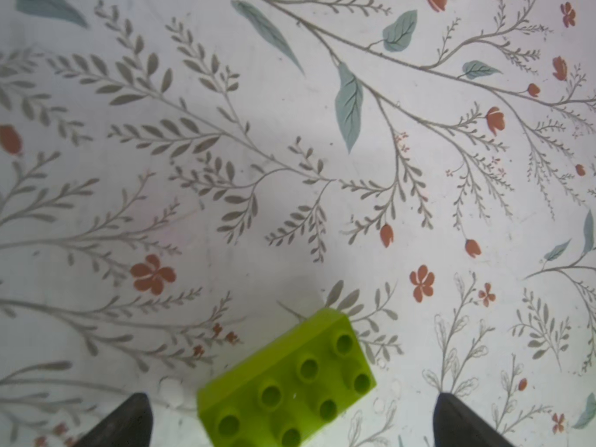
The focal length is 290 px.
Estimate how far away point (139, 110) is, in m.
0.11
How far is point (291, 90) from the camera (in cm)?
12.7
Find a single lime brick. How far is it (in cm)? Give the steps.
Position in the image: (288, 400)
Endpoints: (213, 445), (362, 349)
Span in pixels = sqrt((362 - 213)**2 + (445 - 349)**2) = 177 px
Real span ~ 5.9 cm
Depth = focal length * real span / span in pixels = 290 * 5.9 / 177 = 9.7 cm
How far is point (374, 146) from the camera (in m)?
0.14
